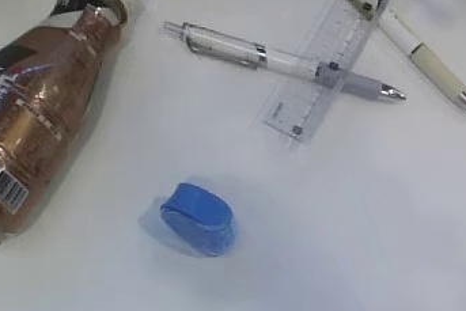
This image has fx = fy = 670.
(1) Determine the physical width of the blue sharpener at (196, 213). [centimeters] Number only.
Solution: 3.9
